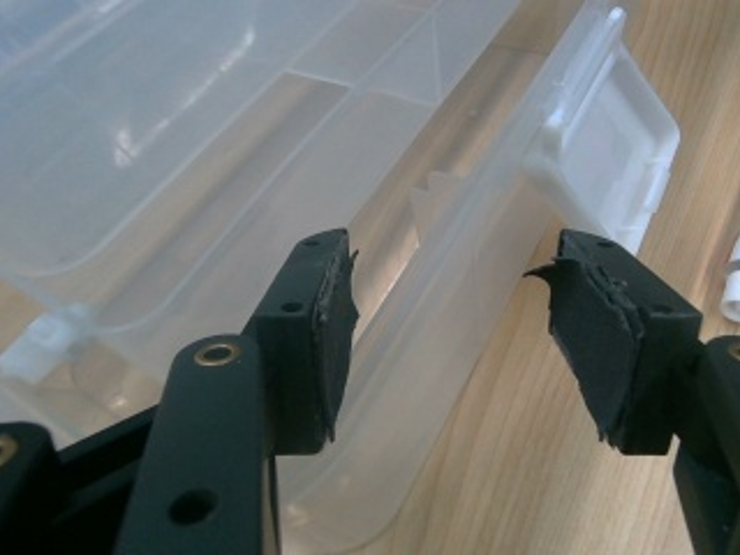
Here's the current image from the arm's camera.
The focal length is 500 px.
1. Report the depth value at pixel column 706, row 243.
Roughly 212 millimetres
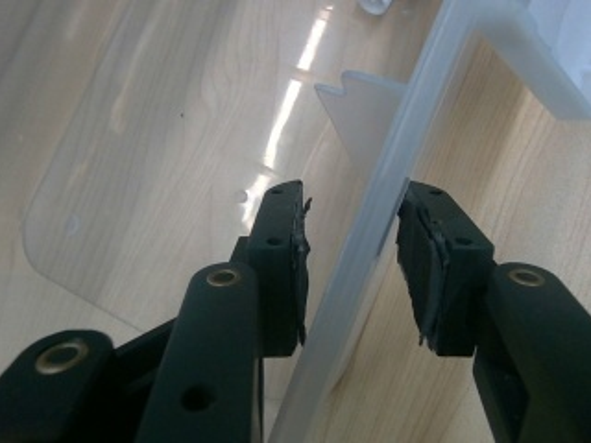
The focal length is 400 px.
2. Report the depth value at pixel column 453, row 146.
Roughly 157 millimetres
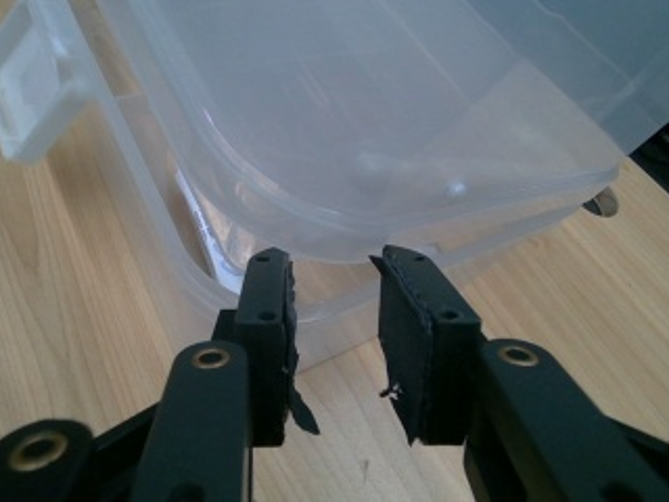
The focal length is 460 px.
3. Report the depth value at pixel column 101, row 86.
Roughly 159 millimetres
